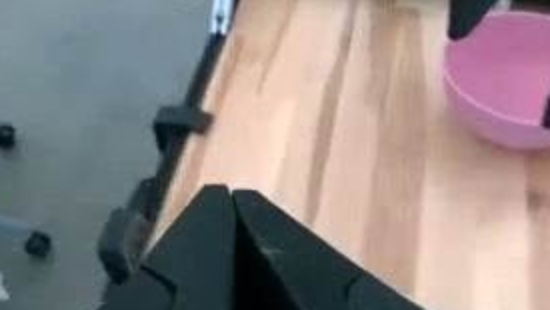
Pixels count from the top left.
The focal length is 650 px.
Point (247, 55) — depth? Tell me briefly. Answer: 29.7 inches.
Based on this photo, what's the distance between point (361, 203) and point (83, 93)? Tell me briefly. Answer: About 56.4 inches apart.
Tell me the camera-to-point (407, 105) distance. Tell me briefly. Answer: It's about 27.5 inches away.
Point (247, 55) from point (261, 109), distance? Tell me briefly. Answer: roughly 3.5 inches
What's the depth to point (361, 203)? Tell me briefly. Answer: It's 24.6 inches away.
